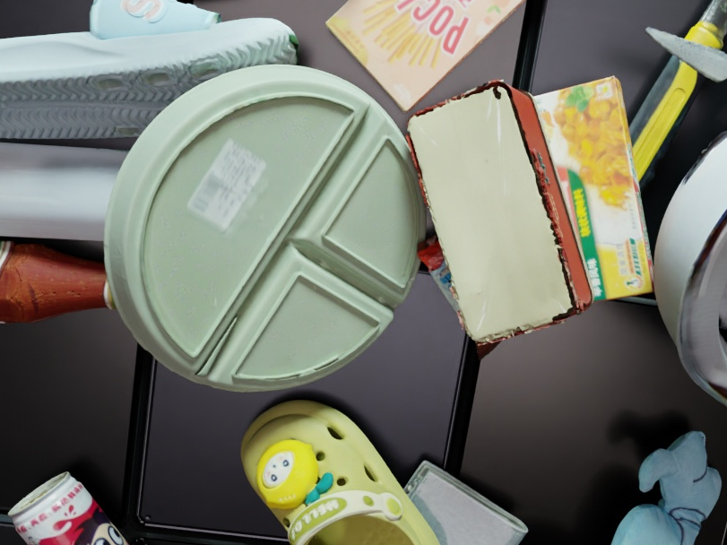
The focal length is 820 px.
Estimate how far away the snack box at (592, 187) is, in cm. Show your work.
Edge pixels: (576, 84), (629, 296)
True size ~ 15.8 cm
Size in the image = sqrt((629 - 576)**2 + (296 - 84)**2) = 219 px
Distance from the camera = focal length * true size / size in the image = 820 * 15.8 / 219 = 59.2 cm
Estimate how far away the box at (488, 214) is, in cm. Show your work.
Edge pixels: (451, 98), (526, 333)
True size ~ 17.0 cm
Size in the image = sqrt((526 - 451)**2 + (333 - 98)**2) = 247 px
Distance from the camera = focal length * true size / size in the image = 820 * 17.0 / 247 = 56.4 cm
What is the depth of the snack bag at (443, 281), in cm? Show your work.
Edge pixels: (423, 240), (490, 352)
True size ~ 10.0 cm
Size in the image = sqrt((490 - 423)**2 + (352 - 240)**2) = 131 px
Distance from the camera = focal length * true size / size in the image = 820 * 10.0 / 131 = 62.6 cm
